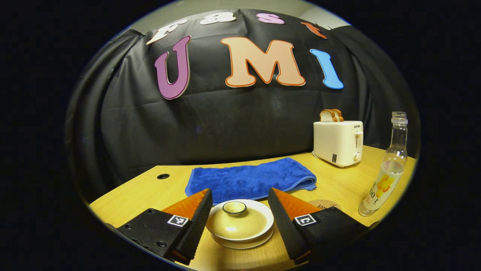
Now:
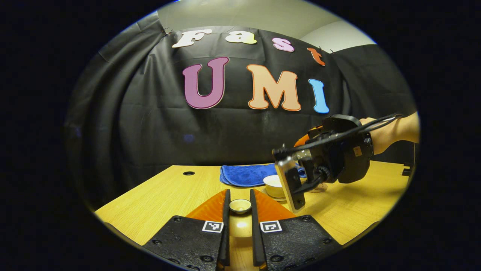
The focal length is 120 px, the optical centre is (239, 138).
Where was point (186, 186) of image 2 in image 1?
[149, 193]
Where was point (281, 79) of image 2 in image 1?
[271, 49]
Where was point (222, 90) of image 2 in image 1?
[187, 71]
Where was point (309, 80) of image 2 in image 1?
[311, 50]
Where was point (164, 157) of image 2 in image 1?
[146, 158]
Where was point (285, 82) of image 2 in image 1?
[276, 52]
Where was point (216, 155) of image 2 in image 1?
[200, 151]
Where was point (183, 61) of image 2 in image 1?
[155, 54]
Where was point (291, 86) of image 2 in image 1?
[286, 56]
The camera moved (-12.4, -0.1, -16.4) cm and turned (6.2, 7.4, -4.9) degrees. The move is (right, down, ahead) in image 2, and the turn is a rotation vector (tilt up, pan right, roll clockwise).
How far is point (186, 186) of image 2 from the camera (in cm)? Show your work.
Match in image 1: (149, 193)
Lens distortion: too large to triangulate
Depth by eye ≈ 33.2 cm
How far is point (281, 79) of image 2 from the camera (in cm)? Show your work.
Match in image 1: (271, 49)
Lens distortion: too large to triangulate
Depth by eye ≈ 60.7 cm
